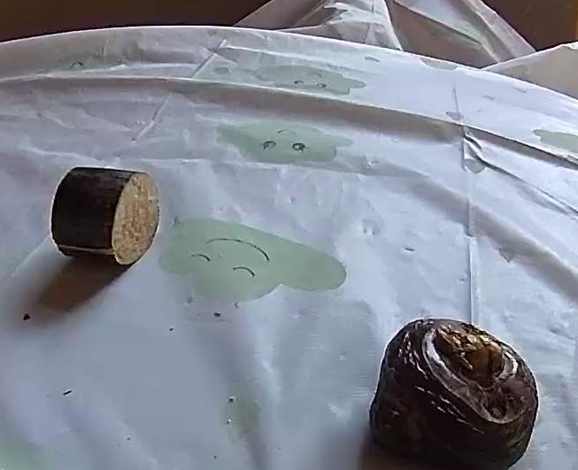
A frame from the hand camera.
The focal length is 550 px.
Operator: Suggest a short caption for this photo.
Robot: Two dark cut pieces on printed cloth
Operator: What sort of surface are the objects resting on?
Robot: A white cloth with green cloud prints
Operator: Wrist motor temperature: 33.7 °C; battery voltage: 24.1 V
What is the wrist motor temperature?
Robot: 33.7 °C
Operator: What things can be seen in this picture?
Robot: A dark cylinder with a pale cut end, a dark, wrinkled chunk with a hollowed top, and a few dark crumbs are on a white sheet with green cloud shapes.
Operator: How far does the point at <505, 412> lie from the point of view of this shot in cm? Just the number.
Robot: 12.5
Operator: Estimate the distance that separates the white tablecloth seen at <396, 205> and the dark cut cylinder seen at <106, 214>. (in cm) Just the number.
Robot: 12.2
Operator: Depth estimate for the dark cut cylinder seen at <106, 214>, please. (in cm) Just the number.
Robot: 17.6
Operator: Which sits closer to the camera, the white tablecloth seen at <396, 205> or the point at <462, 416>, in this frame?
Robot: point at <462, 416>
